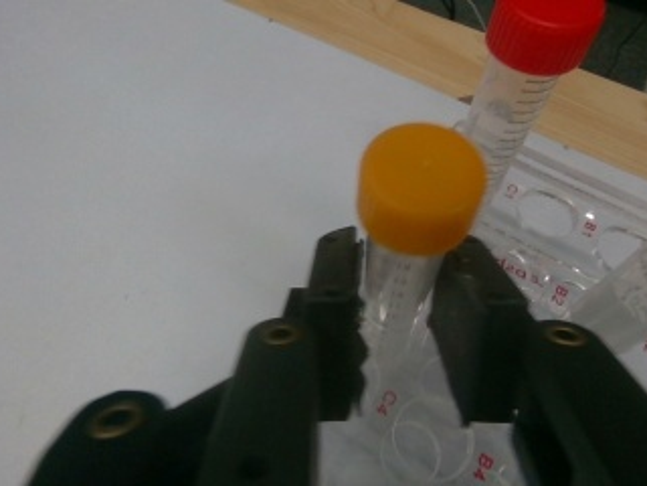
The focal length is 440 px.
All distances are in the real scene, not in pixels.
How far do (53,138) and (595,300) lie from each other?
0.857 ft

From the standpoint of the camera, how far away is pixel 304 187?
8.64 inches

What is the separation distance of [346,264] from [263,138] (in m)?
0.166

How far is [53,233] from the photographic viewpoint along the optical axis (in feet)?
0.693

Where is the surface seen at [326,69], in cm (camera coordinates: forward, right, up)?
(26.5, 0.2, 10.4)

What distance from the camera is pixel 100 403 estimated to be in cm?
6.3

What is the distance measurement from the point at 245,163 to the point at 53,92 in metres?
0.128

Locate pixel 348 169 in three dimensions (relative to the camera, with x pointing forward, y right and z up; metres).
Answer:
(0.224, 0.013, 0.038)

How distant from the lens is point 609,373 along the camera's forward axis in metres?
0.059

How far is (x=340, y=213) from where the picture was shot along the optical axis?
211 mm

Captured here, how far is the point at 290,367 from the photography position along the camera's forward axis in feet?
0.208

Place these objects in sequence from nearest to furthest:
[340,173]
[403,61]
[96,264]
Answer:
[96,264]
[340,173]
[403,61]

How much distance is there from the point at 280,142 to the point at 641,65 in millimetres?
1385

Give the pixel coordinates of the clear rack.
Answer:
(573, 217)

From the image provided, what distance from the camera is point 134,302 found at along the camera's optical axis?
0.628 feet

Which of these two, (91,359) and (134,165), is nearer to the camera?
(91,359)

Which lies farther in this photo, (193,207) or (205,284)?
(193,207)

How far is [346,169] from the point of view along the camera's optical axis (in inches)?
8.84
